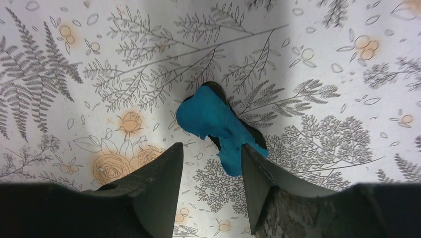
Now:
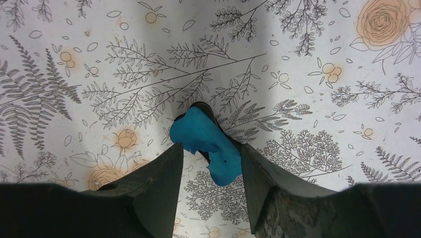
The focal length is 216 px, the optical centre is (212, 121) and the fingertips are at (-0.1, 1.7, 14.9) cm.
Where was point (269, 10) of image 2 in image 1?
out of view
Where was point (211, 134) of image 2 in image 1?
[222, 118]
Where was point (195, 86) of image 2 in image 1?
[205, 63]
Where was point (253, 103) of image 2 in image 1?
[271, 84]
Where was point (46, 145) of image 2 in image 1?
[49, 128]
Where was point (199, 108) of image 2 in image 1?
[210, 88]
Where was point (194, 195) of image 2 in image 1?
[203, 185]
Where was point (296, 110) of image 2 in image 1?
[320, 92]
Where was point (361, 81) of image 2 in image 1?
[402, 57]
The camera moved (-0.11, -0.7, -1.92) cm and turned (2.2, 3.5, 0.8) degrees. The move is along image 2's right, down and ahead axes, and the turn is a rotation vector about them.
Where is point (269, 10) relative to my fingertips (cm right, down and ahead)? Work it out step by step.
Same point in image 1: out of view, so can't triangulate
Depth ≈ 16.3 cm
Right of the camera ≈ 4.4 cm
Down from the camera ≈ -8.5 cm
From the fingertips = (right, down, depth) - fingertips = (4.4, -8.5, 16.3) - (-0.1, 1.7, 14.9) = (4.5, -10.2, 1.4) cm
Between the fingers? no
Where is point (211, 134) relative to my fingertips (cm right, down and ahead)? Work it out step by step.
Same point in image 1: (222, 118)
Lens distortion: small, but the parallax is too slight for a reliable depth
Depth ≈ 16.2 cm
Right of the camera = (x - centre x) × depth / focal length = (211 - 212) × 16.2 / 216 = -0.1 cm
Down from the camera = (y - centre y) × depth / focal length = (134 - 121) × 16.2 / 216 = 1.0 cm
From the fingertips = (right, down, depth) - fingertips = (-0.1, 1.0, 16.2) - (-0.1, 1.7, 14.9) = (0.0, -0.7, 1.3) cm
Between the fingers? maybe
